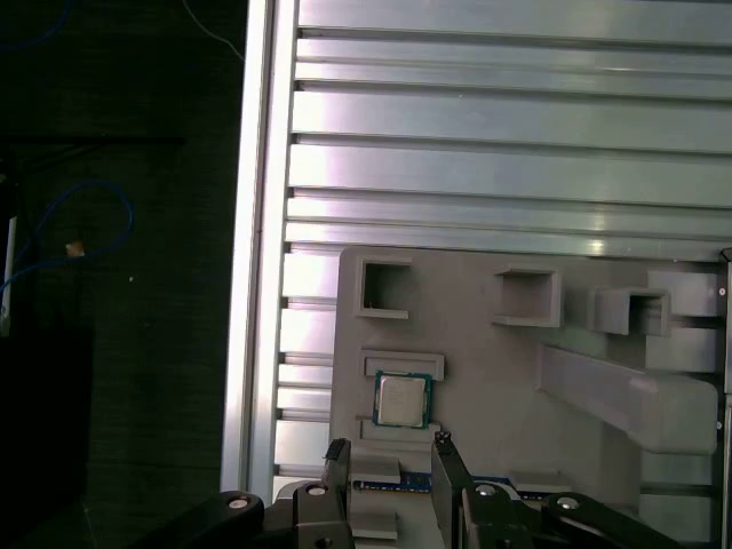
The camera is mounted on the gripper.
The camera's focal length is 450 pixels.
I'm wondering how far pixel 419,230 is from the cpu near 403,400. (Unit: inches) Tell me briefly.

4.7 inches

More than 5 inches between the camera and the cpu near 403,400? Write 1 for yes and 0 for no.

1

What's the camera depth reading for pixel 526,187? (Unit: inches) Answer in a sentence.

Pixel 526,187 sits about 12.9 inches away.

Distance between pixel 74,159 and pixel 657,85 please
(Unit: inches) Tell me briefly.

About 53.1 inches.

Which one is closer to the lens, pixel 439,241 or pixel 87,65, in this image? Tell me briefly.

Pixel 439,241, I think.

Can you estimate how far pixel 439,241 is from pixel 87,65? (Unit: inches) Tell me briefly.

Roughly 52.6 inches in a straight line.

